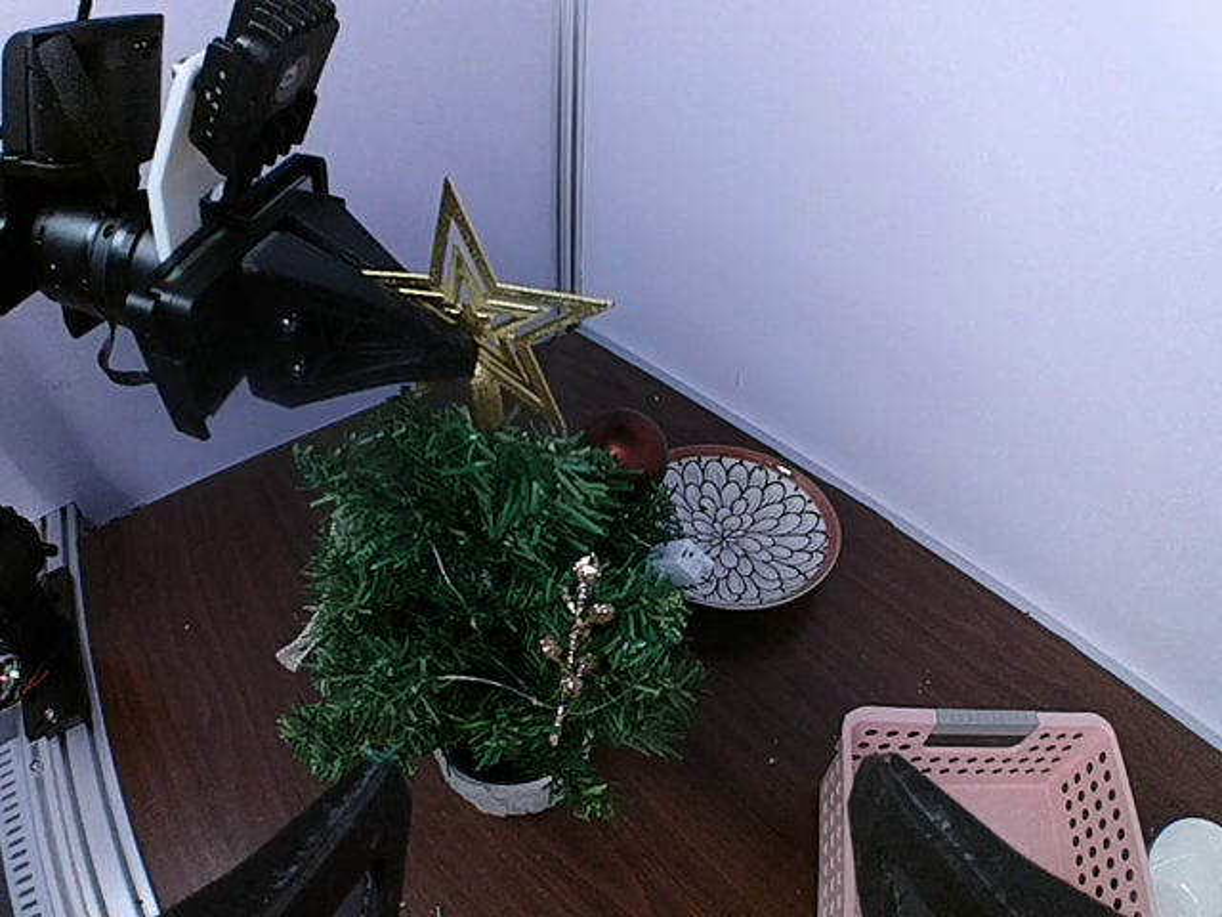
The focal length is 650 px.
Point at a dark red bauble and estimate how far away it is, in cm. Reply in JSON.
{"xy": [621, 430], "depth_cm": 31.7}
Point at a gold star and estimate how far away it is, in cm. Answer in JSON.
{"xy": [510, 319], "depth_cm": 19.3}
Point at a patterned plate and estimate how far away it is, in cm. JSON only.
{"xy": [766, 526], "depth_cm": 59.2}
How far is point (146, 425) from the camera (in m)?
0.59
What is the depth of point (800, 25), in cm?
51.0
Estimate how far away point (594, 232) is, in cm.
85.3
